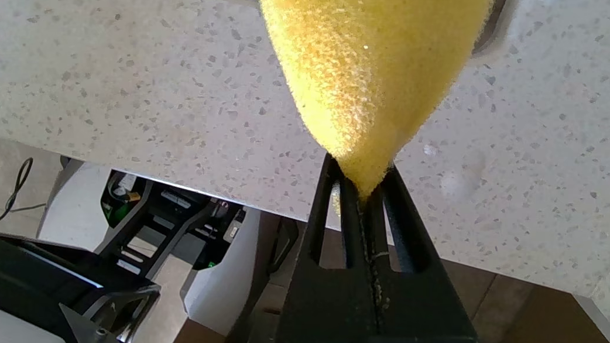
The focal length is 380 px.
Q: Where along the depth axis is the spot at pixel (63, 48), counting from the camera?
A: 19.1 cm
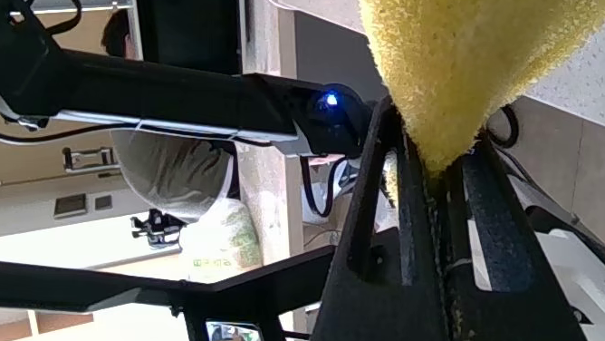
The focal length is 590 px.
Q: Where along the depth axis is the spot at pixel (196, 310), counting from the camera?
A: 34.6 cm
